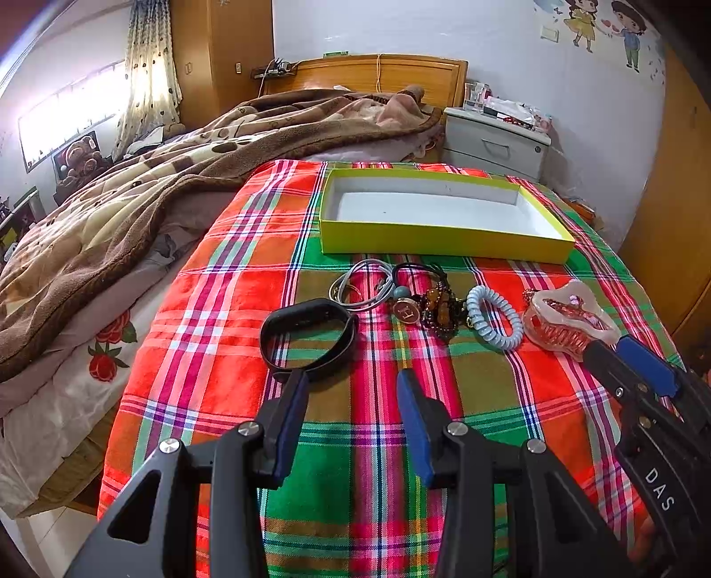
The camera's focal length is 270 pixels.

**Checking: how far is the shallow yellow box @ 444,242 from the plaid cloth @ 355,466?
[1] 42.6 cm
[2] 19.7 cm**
2

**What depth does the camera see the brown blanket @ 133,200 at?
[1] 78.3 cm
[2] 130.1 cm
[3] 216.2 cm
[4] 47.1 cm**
4

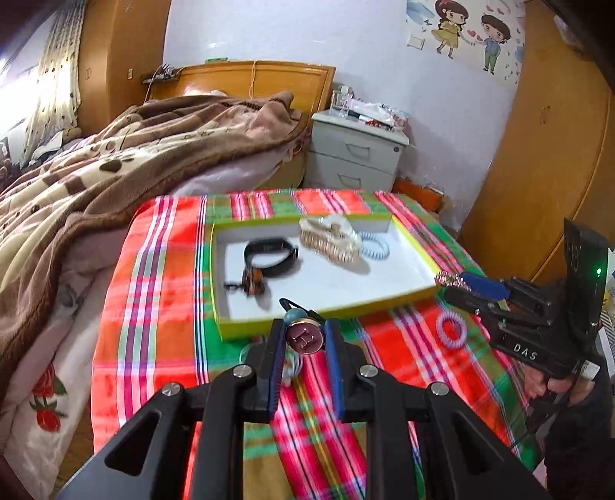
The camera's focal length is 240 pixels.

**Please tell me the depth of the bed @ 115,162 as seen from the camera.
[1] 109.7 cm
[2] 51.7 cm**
2

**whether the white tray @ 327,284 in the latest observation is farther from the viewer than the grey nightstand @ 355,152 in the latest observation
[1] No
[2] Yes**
1

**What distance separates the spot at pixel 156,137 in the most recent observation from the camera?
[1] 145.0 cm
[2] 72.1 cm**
2

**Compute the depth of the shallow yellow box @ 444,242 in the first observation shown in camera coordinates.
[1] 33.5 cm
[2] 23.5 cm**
2

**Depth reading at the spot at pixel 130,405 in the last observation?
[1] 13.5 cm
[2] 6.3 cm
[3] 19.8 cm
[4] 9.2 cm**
1

